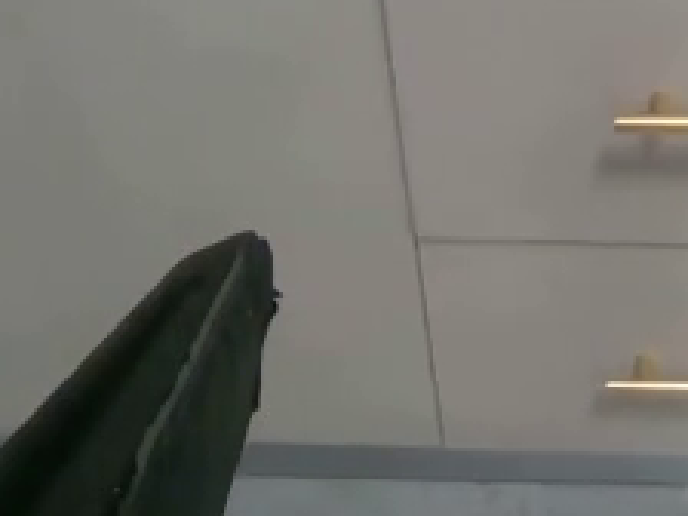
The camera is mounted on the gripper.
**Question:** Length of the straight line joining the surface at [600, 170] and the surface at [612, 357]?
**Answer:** 7.0 inches

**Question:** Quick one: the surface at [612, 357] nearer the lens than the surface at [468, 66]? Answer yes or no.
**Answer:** No

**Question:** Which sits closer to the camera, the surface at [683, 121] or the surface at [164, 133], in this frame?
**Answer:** The surface at [683, 121]

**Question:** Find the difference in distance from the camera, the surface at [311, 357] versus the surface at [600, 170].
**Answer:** 7.0 inches

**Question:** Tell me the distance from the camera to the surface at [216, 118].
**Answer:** 25.7 inches

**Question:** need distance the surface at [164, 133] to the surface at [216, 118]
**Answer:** 1.5 inches

